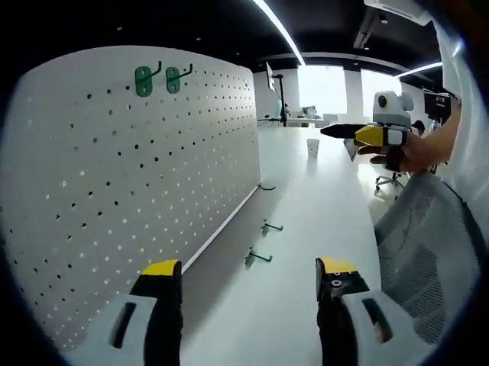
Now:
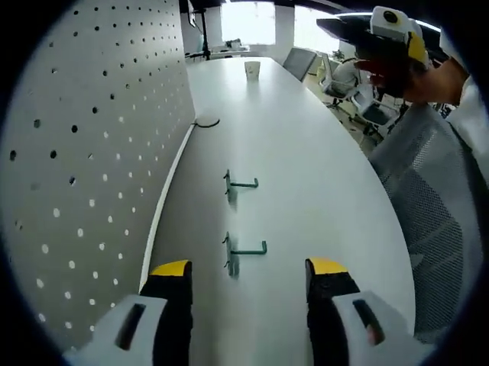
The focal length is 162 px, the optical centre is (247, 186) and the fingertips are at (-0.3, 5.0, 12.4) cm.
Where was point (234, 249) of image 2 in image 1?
[252, 253]
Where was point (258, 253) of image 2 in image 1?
[265, 259]
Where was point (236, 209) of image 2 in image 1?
[264, 238]
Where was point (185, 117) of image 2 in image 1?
[250, 172]
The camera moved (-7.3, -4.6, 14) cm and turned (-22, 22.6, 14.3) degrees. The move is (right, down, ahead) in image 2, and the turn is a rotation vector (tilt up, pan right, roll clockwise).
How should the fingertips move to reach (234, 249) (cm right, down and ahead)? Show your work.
In image 1: (252, 253)
Lens distortion: small
Corrected for the turn = (252, 253) rotated by (22, -22.6, -14.3) degrees = (196, 194)
Parallax in y = 194 − 249 = -55 px
Pixels from centre = 194 − 186 = 8 px
Depth = (focal length × move down − pixels from centre × move ahead) ÷ parallax = (162 × (-4.6) − 8 × 14) ÷ (-55) = (-745.2 − 112) ÷ (-55) = -857.2 ÷ (-55) = 15.6 cm
Right of the camera ≈ -1.3 cm
Down from the camera ≈ 6.5 cm
Offset = (right, down, depth) − fingertips = (-1.3, 6.5, 15.6) − (-0.3, 5.0, 12.4) = (-1.0, 1.5, 3.2) cm
Between the fingers? no
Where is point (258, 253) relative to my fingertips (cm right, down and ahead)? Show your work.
In image 1: (265, 259)
Lens distortion: small
Corrected for the turn = (265, 259) rotated by (22, -22.6, -14.3) degrees = (210, 195)
Parallax in y = 195 − 253 = -58 px
Pixels from centre = 195 − 186 = 9 px
Depth = (focal length × move down − pixels from centre × move ahead) ÷ parallax = (162 × (-4.6) − 9 × 14) ÷ (-58) = (-745.2 − 126) ÷ (-58) = -871.2 ÷ (-58) = 15.0 cm
Right of the camera ≈ 1.1 cm
Down from the camera ≈ 6.6 cm
Offset = (right, down, depth) − fingertips = (1.1, 6.6, 15.0) − (-0.3, 5.0, 12.4) = (1.4, 1.6, 2.6) cm
Between the fingers? no
